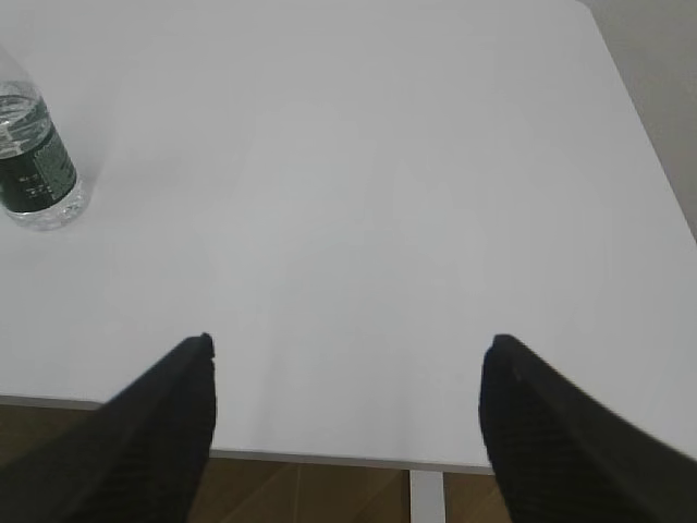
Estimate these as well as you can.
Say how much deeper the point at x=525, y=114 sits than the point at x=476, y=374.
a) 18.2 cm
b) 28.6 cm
a) 18.2 cm
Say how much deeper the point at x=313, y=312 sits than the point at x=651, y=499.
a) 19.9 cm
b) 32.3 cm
b) 32.3 cm
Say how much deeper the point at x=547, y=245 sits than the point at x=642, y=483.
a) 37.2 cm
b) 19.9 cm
a) 37.2 cm
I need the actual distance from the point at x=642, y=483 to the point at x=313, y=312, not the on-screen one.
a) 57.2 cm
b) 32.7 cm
b) 32.7 cm
